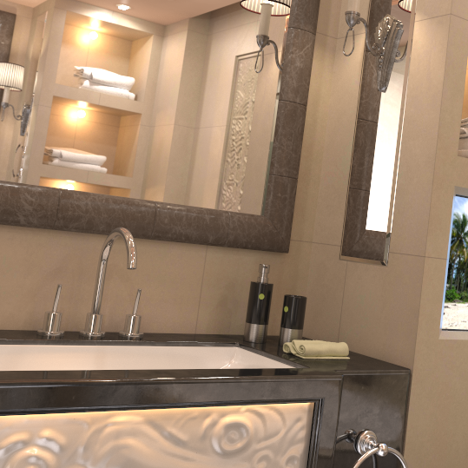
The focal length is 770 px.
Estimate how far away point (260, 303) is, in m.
2.070
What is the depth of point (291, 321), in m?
2.053
